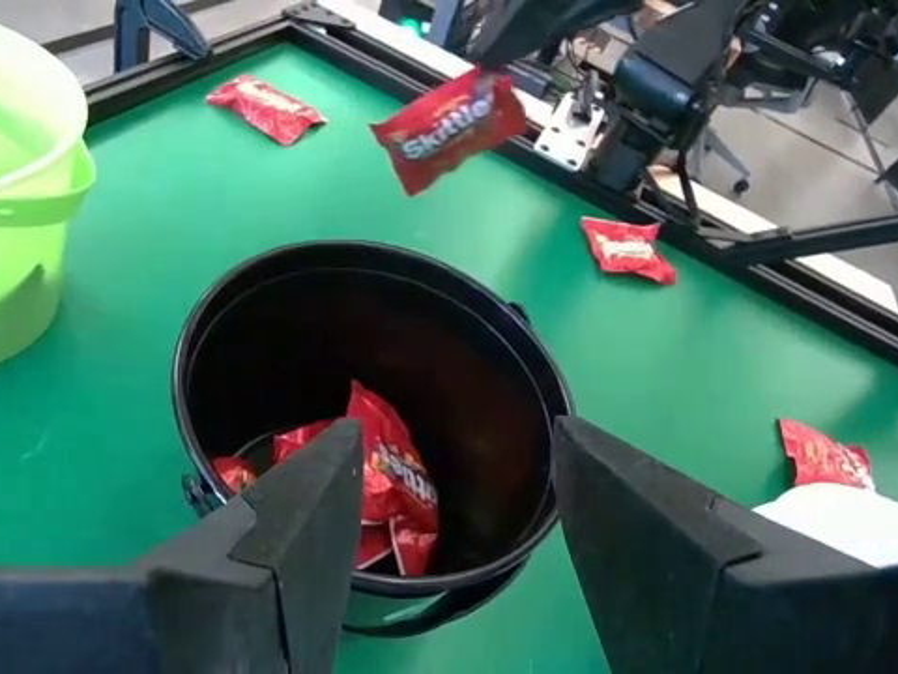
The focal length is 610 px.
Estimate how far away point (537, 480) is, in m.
0.232
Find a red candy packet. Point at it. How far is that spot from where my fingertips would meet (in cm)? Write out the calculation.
Where the fingertips would meet: pixel (466, 448), depth: about 11.0 cm
Red candy packet: pixel (463, 118), depth: about 30.5 cm
Ahead = object depth - fingertip depth = 30.5 - 11.0 = 19.5 cm
Right of the fingertips: about 1.7 cm
Down from the fingertips: about -13.1 cm
Straight-line distance = sqrt(ahead^2 + right^2 + down^2) = sqrt(19.5^2 + 1.7^2 + (-13.1)^2) = 23.6 cm
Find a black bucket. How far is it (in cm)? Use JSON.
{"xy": [328, 315], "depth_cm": 26.8}
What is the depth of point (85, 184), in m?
0.264
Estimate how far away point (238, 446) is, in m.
0.287
